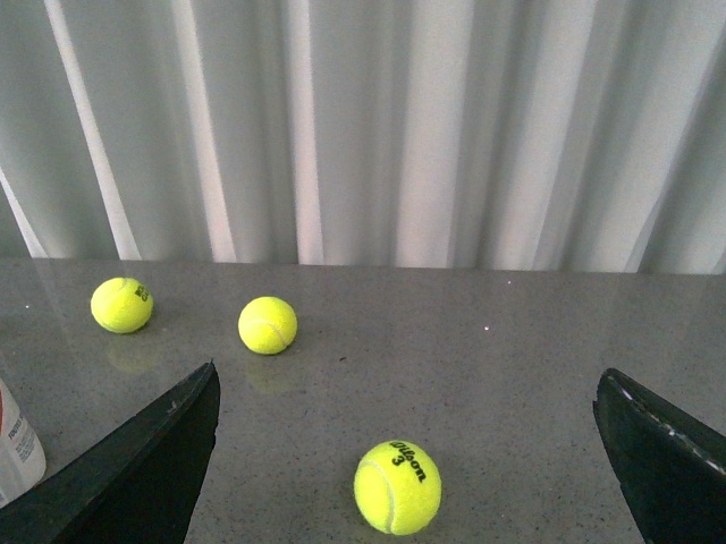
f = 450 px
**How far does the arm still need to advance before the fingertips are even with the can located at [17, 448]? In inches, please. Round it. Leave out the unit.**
6

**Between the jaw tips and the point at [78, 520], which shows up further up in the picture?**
the jaw tips

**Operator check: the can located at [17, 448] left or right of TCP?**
left

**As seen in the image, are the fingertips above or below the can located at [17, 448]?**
above

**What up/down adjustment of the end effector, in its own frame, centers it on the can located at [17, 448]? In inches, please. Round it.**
9 down

